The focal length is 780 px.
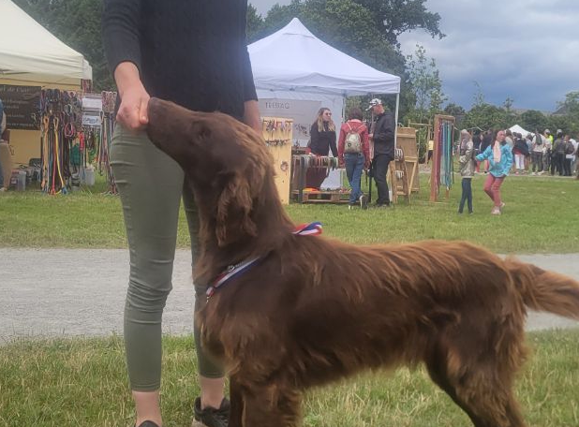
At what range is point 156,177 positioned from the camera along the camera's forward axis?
10.6ft

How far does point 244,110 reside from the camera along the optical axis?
349cm

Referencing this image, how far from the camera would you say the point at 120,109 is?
2.90m

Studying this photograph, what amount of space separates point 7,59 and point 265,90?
5.30 m

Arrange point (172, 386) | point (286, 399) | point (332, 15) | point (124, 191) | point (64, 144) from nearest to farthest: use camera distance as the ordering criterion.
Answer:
point (286, 399), point (124, 191), point (172, 386), point (64, 144), point (332, 15)

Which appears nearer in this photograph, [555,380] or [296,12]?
[555,380]

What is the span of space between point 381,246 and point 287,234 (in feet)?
1.30

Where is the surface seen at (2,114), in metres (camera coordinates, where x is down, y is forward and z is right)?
(-1.81, 14.94, -5.31)

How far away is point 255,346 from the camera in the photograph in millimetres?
2657

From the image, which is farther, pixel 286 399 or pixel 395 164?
pixel 395 164

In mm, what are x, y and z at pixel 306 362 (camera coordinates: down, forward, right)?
(536, 2762, 62)

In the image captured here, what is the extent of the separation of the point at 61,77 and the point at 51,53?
28.5 inches

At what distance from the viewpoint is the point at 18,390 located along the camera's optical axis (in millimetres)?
4185

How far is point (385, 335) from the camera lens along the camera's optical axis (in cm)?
280

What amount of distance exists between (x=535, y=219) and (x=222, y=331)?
11821mm

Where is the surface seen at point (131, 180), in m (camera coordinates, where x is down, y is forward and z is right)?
(-0.13, 3.23, -0.64)

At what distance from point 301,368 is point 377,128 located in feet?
43.0

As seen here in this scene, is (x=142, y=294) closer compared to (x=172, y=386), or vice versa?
(x=142, y=294)

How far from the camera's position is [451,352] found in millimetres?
2833

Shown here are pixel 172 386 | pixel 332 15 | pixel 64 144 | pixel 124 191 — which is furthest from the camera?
pixel 332 15

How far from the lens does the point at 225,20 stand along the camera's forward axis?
3.38 m

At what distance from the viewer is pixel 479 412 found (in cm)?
287

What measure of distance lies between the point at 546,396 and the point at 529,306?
1434mm
